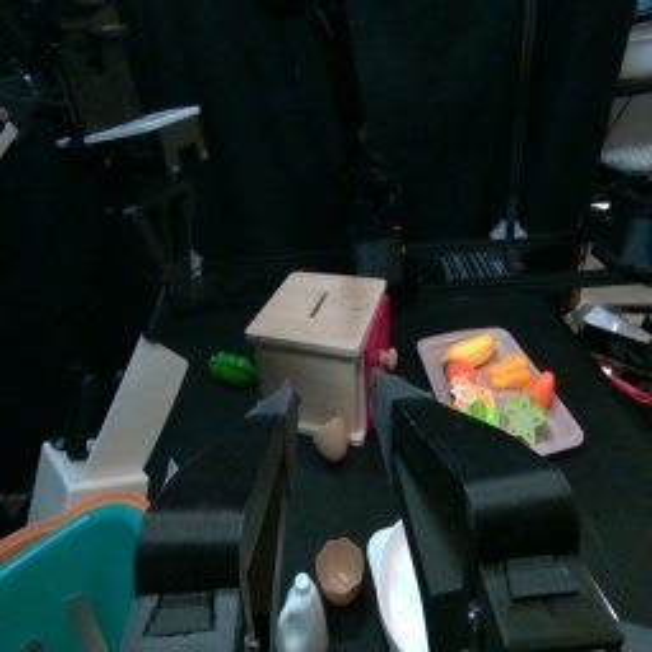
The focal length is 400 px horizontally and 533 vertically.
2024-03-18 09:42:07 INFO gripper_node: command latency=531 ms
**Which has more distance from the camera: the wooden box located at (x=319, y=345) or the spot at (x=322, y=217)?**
the spot at (x=322, y=217)

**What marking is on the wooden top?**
It has a narrow dark slot cut into it.

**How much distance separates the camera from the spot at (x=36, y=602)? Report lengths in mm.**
approx. 287 mm

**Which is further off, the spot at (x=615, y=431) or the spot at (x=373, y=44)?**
the spot at (x=373, y=44)

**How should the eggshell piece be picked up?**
Gently, by its sides

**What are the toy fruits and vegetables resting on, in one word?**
Tray

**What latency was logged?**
The logged latency was 531 ms.

